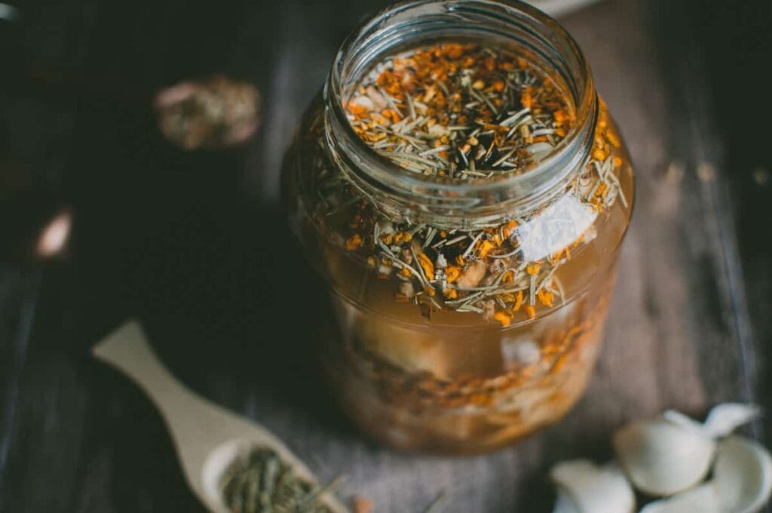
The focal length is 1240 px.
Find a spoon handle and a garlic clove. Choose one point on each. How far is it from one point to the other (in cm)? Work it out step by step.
Spoon handle: pixel (146, 370), depth ≈ 36.8 cm
Garlic clove: pixel (663, 456), depth ≈ 33.8 cm
Gap in the image plane ≈ 14.9 cm
Depth gap = 36.8 − 33.8 = 3.0 cm
Straight-line distance = √(gap in the image plane² + depth gap²) = √(14.9² + 3.0²) = 15.2 cm
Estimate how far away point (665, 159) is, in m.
0.401
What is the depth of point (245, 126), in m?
0.404
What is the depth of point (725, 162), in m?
0.402
